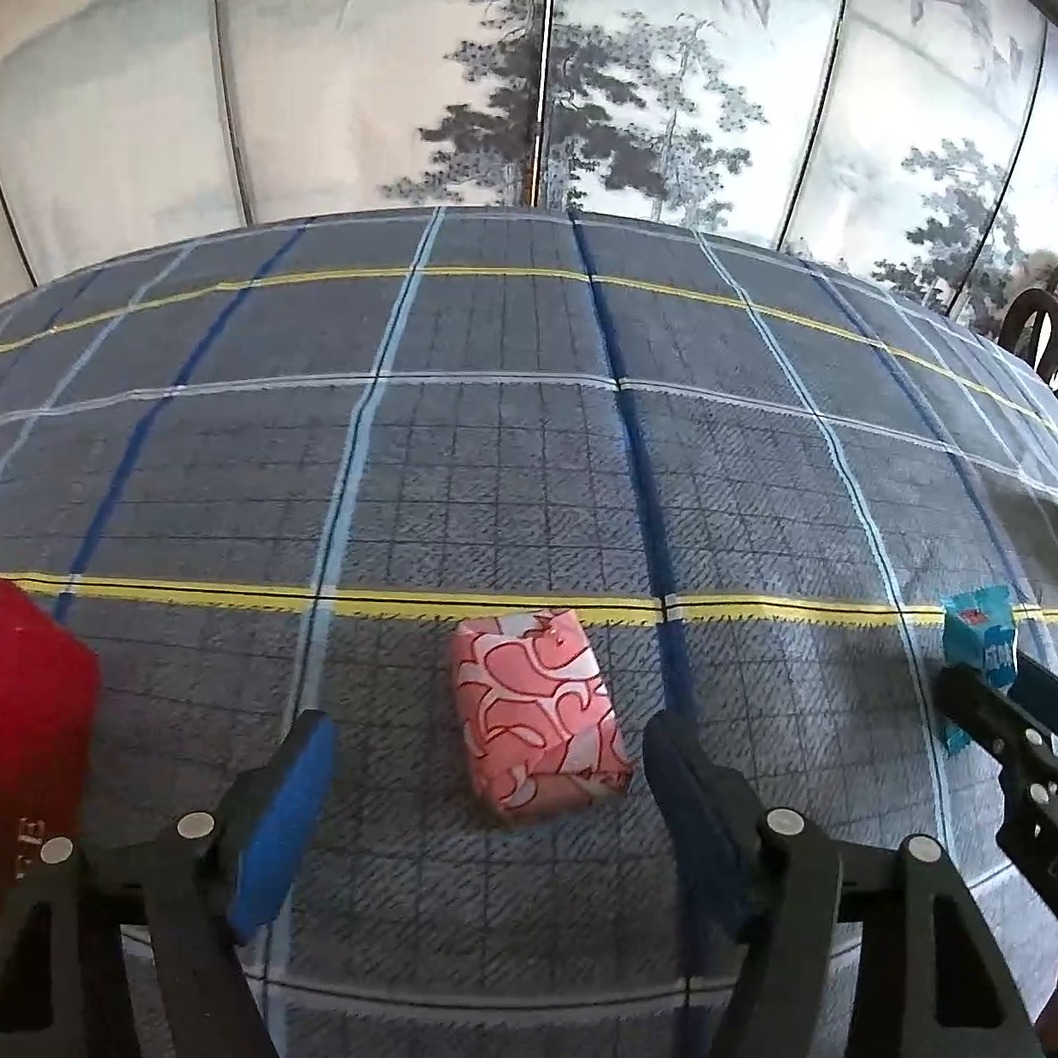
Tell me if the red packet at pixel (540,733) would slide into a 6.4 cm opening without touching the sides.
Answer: yep
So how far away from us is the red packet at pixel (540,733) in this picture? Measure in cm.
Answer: 10.7
